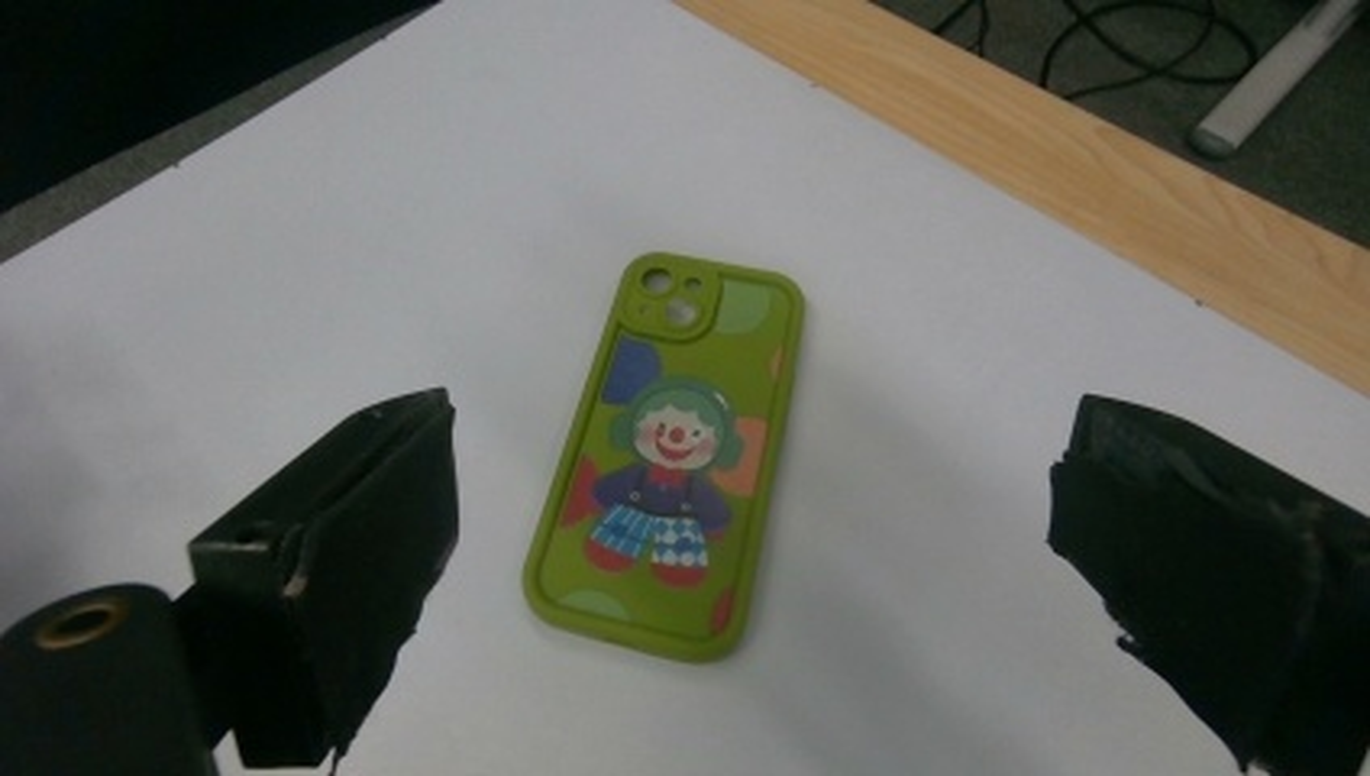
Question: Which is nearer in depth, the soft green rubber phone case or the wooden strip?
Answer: the soft green rubber phone case

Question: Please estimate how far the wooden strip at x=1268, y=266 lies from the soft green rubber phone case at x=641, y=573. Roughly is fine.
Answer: around 12 inches

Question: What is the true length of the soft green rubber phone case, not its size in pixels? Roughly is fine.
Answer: around 6 inches

